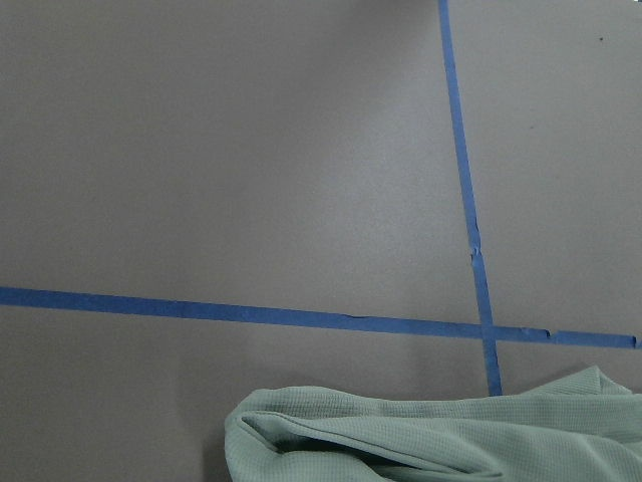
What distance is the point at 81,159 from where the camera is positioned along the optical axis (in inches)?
11.65

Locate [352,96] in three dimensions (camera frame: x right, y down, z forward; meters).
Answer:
(0.024, -0.116, 0.368)

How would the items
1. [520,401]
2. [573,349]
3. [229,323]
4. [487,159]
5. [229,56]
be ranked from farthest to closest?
1. [487,159]
2. [229,56]
3. [573,349]
4. [520,401]
5. [229,323]

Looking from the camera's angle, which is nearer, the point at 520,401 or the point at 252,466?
the point at 252,466

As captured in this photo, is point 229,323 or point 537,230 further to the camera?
point 537,230

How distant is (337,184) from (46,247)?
0.187 meters

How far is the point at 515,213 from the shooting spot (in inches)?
14.28

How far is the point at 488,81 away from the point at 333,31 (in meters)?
0.144

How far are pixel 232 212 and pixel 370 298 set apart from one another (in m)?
0.106

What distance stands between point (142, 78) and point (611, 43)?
0.465 m

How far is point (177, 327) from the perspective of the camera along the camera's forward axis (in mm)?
269

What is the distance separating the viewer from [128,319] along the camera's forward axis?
265 mm

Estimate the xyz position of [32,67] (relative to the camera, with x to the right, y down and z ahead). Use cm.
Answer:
(-19.4, -11.8, 31.2)

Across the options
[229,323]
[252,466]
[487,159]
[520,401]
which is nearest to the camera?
[252,466]

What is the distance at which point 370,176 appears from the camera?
0.342m

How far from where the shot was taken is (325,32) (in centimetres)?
38.9

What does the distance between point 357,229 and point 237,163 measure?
94 millimetres

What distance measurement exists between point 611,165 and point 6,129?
0.470 m

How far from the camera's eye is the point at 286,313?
0.287m

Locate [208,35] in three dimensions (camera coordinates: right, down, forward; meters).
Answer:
(-0.087, -0.159, 0.358)

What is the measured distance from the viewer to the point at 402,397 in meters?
0.286

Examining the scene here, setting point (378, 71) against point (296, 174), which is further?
point (378, 71)

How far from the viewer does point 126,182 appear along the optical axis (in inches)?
11.69
